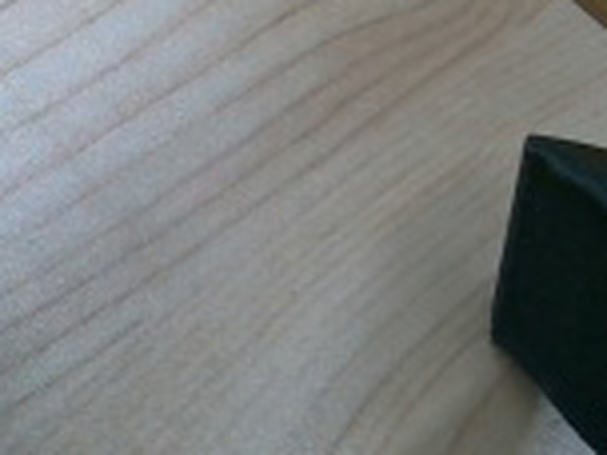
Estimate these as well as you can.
How far into the scene is the spot at (573, 345), counting from the camera? Use centimeters.

8.9cm

Work out how far the spot at (185, 297) is from the spot at (149, 229). Use centimeters.

0.9cm

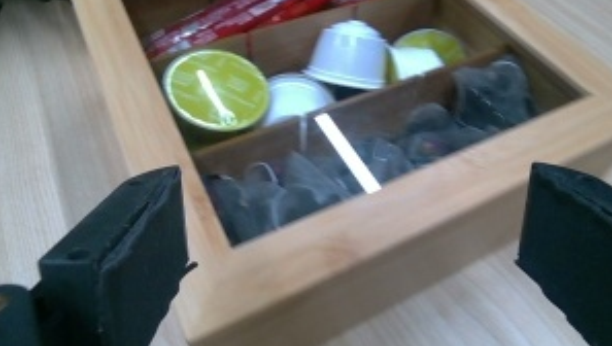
How far into the scene is the spot at (376, 118), counting from the camera? Use centimeters.

23.4cm

Work out how far the spot at (62, 27) is from the spot at (448, 334). Use centimeters.

36.2cm

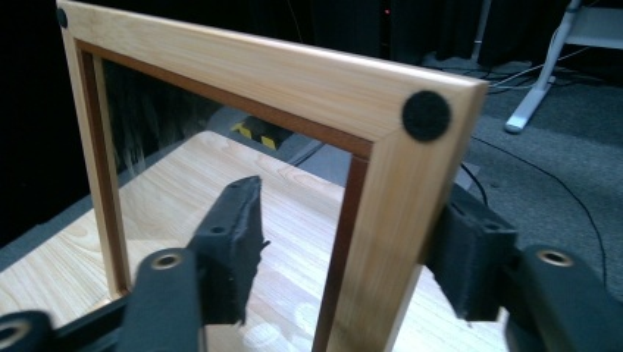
How far into the scene is the spot at (578, 248), counting from the camera? Use centimeters.

98.1cm

Work out how far the spot at (560, 84) is from the spot at (80, 206). Use centimeters.

224.6cm

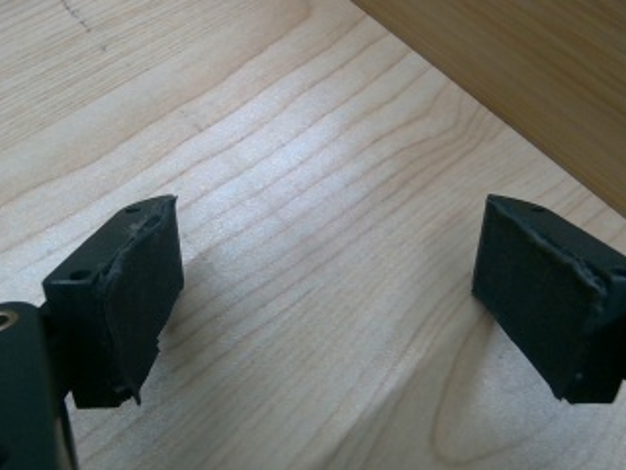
How far into the scene is the spot at (69, 46), counting from the camera? Use centimeters.

13.2cm

Work out how far the spot at (45, 22) is from the spot at (200, 361). Use centimeters.

12.4cm

